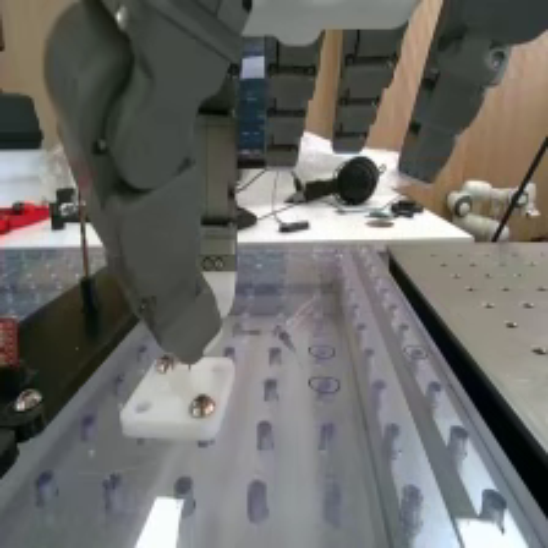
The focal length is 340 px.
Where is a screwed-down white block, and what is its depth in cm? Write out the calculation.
Location: (157, 419)
Endpoints: (130, 398), (228, 398)
Span in the image = 228 - 130 = 98 px
Physical span ≈ 4.0 cm
Depth = focal length × physical span / span in the image = 340 × 4.0 / 98 = 13.9 cm
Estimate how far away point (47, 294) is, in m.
0.261
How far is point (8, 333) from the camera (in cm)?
14.8
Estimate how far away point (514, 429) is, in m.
0.135
